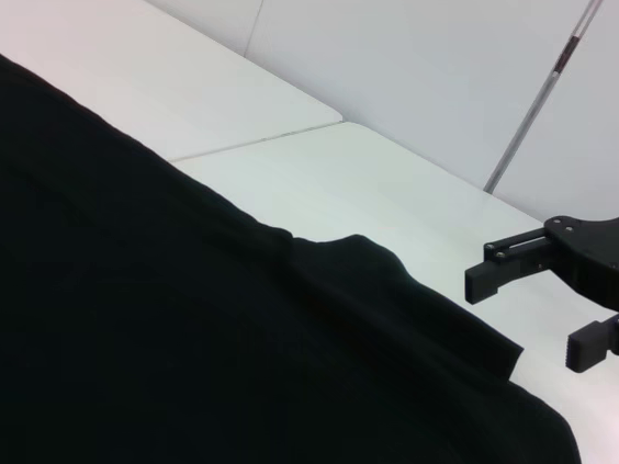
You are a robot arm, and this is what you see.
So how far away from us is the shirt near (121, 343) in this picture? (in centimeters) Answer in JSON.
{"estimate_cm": 34.0}
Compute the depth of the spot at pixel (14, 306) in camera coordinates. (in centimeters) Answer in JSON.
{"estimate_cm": 33.5}
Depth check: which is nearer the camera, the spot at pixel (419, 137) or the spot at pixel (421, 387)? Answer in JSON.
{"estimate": "spot at pixel (421, 387)"}
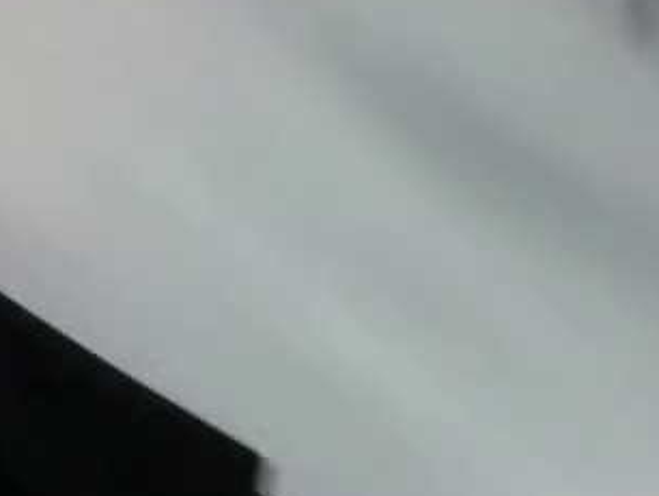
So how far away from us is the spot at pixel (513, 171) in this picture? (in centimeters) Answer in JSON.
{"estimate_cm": 56.9}
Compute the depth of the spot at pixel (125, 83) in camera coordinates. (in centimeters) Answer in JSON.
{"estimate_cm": 45.8}
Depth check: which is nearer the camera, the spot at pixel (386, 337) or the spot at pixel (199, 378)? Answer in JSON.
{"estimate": "spot at pixel (199, 378)"}
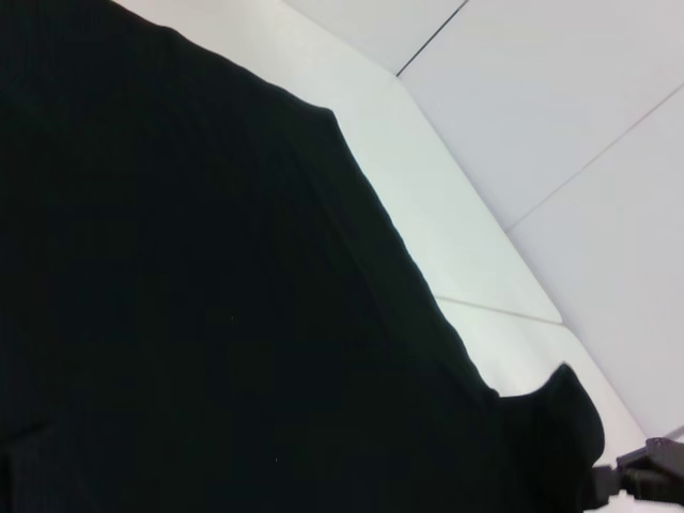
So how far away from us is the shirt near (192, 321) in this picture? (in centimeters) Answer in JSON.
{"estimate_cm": 40.0}
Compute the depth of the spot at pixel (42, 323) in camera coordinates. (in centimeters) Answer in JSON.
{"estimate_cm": 32.4}
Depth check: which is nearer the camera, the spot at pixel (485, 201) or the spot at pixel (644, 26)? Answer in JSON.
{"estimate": "spot at pixel (644, 26)"}
